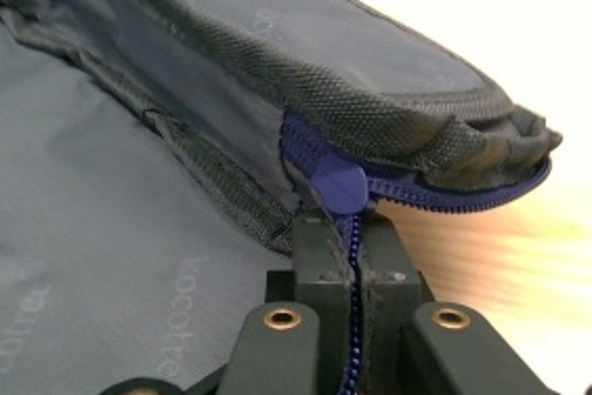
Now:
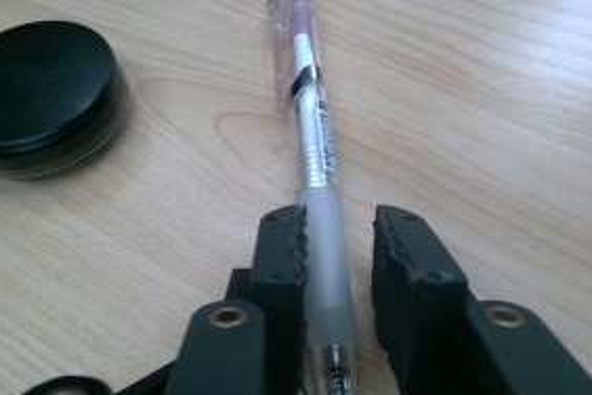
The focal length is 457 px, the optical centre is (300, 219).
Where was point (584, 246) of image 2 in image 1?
out of view
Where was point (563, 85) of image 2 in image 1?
out of view
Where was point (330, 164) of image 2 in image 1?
out of view
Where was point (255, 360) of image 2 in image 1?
on the gripper
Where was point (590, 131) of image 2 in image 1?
out of view
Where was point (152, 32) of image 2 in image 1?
out of view
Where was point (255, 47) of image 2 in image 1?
out of view
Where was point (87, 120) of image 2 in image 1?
out of view
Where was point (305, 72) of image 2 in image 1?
out of view
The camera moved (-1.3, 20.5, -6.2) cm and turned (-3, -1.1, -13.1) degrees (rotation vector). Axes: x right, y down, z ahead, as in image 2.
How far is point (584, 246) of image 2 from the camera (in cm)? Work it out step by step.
Match in image 1: out of view, so can't triangulate
Depth ≈ 11.7 cm
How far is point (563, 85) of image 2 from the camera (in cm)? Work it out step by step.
Match in image 1: out of view, so can't triangulate
Depth ≈ 14.4 cm
